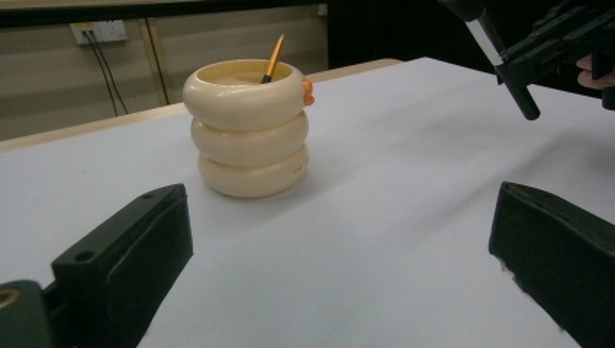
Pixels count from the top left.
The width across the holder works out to 9.8 cm.
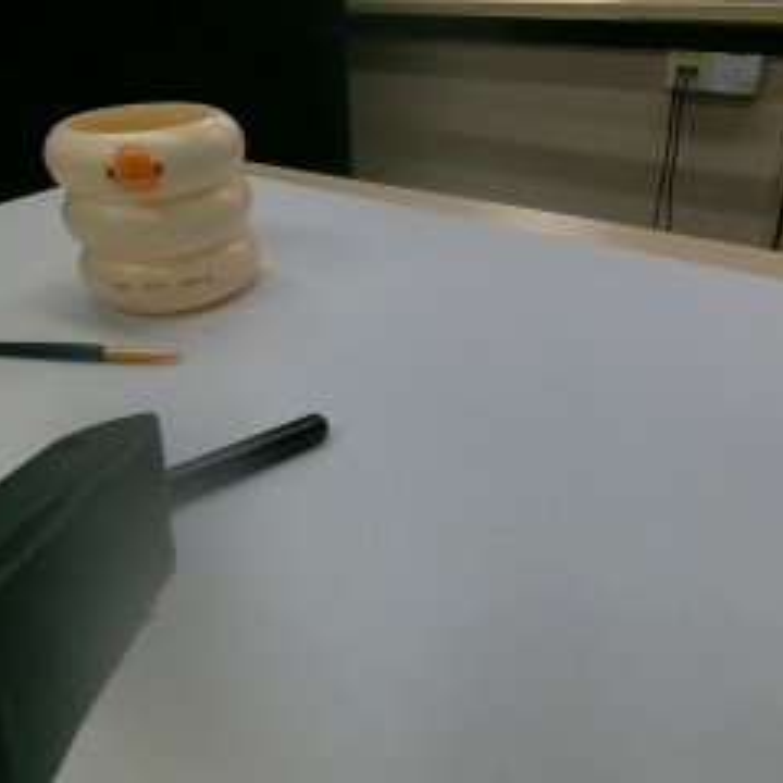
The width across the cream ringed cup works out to 9.8 cm.
